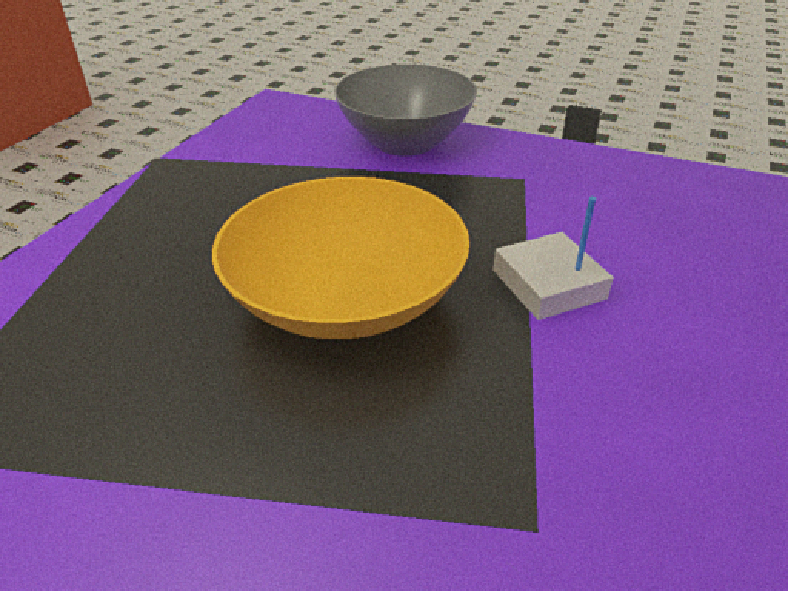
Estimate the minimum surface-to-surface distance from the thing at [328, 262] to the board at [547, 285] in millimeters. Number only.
36
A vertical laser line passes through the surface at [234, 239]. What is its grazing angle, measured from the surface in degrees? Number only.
25
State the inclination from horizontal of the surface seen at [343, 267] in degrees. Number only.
1
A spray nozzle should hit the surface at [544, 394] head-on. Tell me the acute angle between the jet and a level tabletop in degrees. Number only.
90
